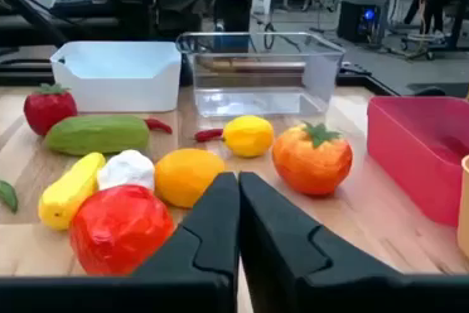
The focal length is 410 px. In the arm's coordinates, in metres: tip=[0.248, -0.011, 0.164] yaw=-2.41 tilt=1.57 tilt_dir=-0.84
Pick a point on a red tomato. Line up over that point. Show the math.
Red tomato: pixel (48, 102)
Where the gripper would land: below the picture
Gap right in the picture ≈ -0.196 m
Gap up in the picture ≈ 0.388 m
Picture right, in the arm's axes = (cos(yaw), sin(yaw)) = (cos(-2.41), sin(-2.41)) = (-0.744, -0.668)
Picture up, in the arm's axes = (-sin(yaw), cos(yaw)) = (0.668, -0.744)
Move = gap right × picture right + gap up × picture up = -0.196 × (-0.744, -0.668) + 0.388 × (0.668, -0.744) = (0.405, -0.158) m
Target = tip + move = (0.248, -0.011) + (0.405, -0.158) = (0.653, -0.169) m
Length of the move = √(0.405² + (-0.158)²) = 0.435 m
Already lined up (within 0.02 m)? 0.435 ≥ 0.02, so no
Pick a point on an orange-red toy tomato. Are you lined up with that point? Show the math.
Orange-red toy tomato: pixel (312, 153)
Where the gripper would land: below the picture
Gap right in the picture ≈ 0.104 m
Gap up in the picture ≈ 0.270 m
Picture right, in the arm's axes = (cos(yaw), sin(yaw)) = (cos(-2.41), sin(-2.41)) = (-0.744, -0.668)
Picture up, in the arm's axes = (-sin(yaw), cos(yaw)) = (0.668, -0.744)
Move = gap right × picture right + gap up × picture up = 0.104 × (-0.744, -0.668) + 0.270 × (0.668, -0.744) = (0.103, -0.270) m
Target = tip + move = (0.248, -0.011) + (0.103, -0.270) = (0.351, -0.281) m
Length of the move = √(0.103² + (-0.270)²) = 0.289 m
Lined up (within 0.02 m)? 0.289 ≥ 0.02, so no
